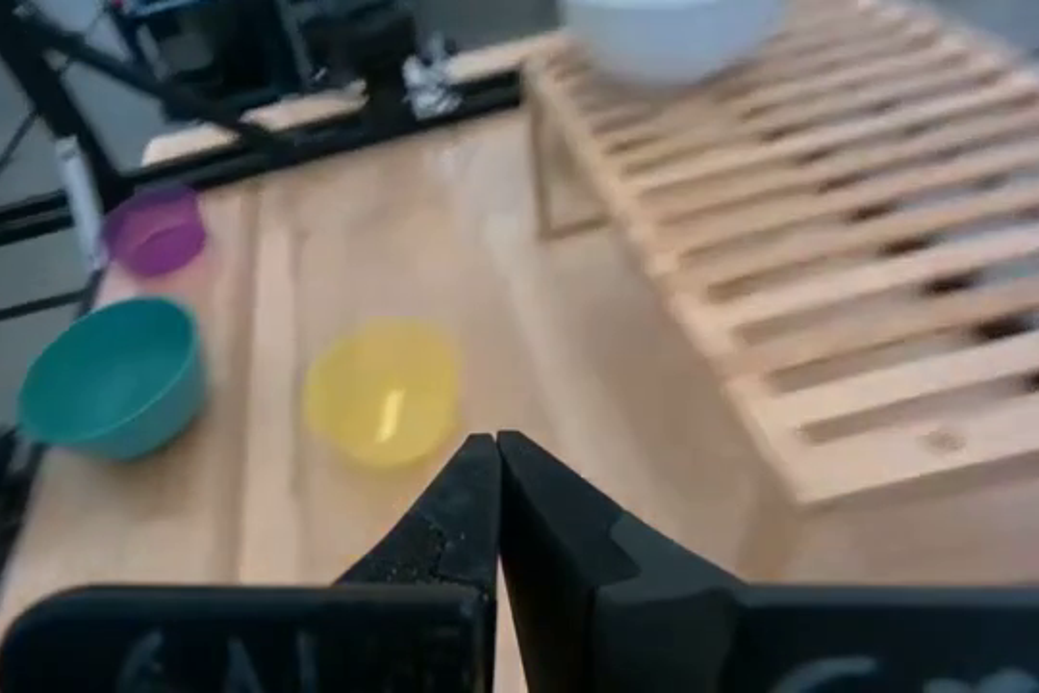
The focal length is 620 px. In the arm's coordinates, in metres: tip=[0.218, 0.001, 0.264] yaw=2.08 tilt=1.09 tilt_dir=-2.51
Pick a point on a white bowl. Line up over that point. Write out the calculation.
White bowl: pixel (660, 41)
Going straight down, the gripper lands: below the picture
Error right in the picture ≈ 0.096 m
Error up in the picture ≈ 0.270 m
Picture right, in the arm's axes = (cos(yaw), sin(yaw)) = (cos(2.08), sin(2.08)) = (-0.487, 0.873)
Picture up, in the arm's axes = (-sin(yaw), cos(yaw)) = (-0.873, -0.487)
Move = error right × picture right + error up × picture up = 0.096 × (-0.487, 0.873) + 0.270 × (-0.873, -0.487) = (-0.282, -0.048) m
New position = tip + move = (0.218, 0.001) + (-0.282, -0.048) = (-0.064, -0.047) m
Distance to move = √((-0.282)² + (-0.048)²) = 0.286 m
Lined up before moving (within 0.02 m)? 0.286 ≥ 0.02, so no
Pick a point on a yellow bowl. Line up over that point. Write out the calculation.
Yellow bowl: pixel (381, 378)
Going straight down, the gripper lands: below the picture
Error right in the picture ≈ -0.115 m
Error up in the picture ≈ 0.251 m
Picture right, in the arm's axes = (cos(yaw), sin(yaw)) = (cos(2.08), sin(2.08)) = (-0.487, 0.873)
Picture up, in the arm's axes = (-sin(yaw), cos(yaw)) = (-0.873, -0.487)
Move = error right × picture right + error up × picture up = -0.115 × (-0.487, 0.873) + 0.251 × (-0.873, -0.487) = (-0.163, -0.223) m
New position = tip + move = (0.218, 0.001) + (-0.163, -0.223) = (0.055, -0.222) m
Distance to move = √((-0.163)² + (-0.223)²) = 0.276 m
Lined up before moving (within 0.02 m)? 0.276 ≥ 0.02, so no
